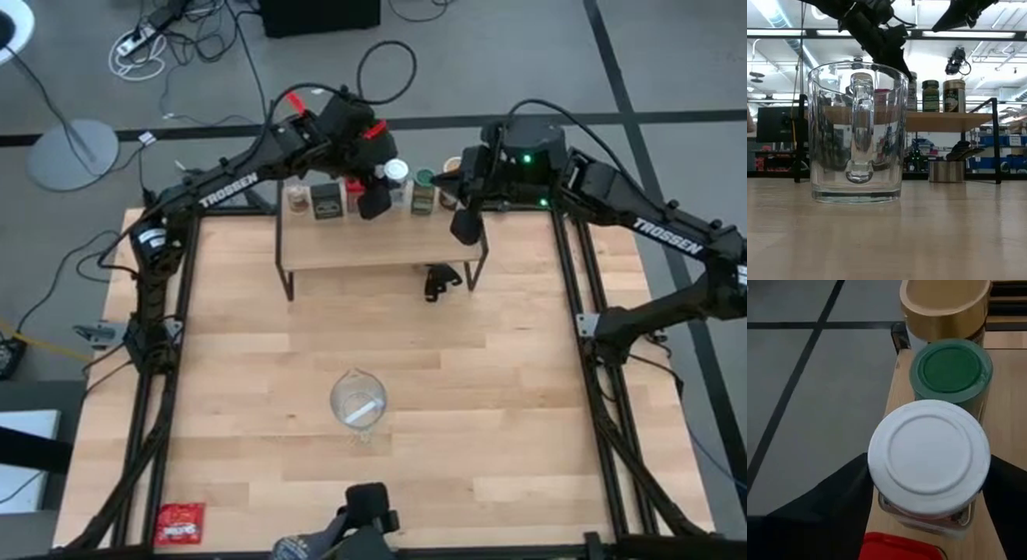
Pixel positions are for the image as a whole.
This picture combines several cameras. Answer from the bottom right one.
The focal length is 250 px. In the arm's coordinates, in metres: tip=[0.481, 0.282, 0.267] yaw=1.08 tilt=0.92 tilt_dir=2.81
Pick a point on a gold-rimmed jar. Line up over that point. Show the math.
Gold-rimmed jar: pixel (944, 308)
Where the gripper would land: (928, 466)
Gap right in the picture ≈ 0.016 m
Gap up in the picture ≈ 0.103 m
Picture right, in the arm's axes = (cos(yaw), sin(yaw)) = (cos(1.08), sin(1.08)) = (0.471, 0.882)
Picture up, in the arm's axes = (-sin(yaw), cos(yaw)) = (-0.882, 0.471)
Move = gap right · picture right + gap up · picture up = 0.016 · (0.471, 0.882) + 0.103 · (-0.882, 0.471) = (-0.083, 0.063) m
Target = tip + move = (0.481, 0.282) + (-0.083, 0.063) = (0.398, 0.345) m
Length of the move = √((-0.083)² + 0.063²) = 0.104 m
Lined up before moving (within 0.02 m)? 0.104 ≥ 0.02, so no
